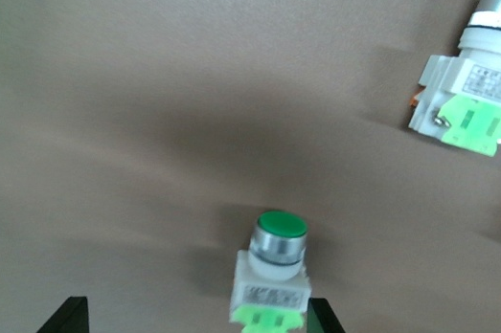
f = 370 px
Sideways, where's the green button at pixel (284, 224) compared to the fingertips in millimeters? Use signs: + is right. +42
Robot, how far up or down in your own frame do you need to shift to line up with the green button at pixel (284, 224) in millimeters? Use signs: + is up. +29
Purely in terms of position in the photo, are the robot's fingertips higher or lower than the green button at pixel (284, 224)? lower
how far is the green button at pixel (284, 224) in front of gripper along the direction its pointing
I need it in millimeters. 33
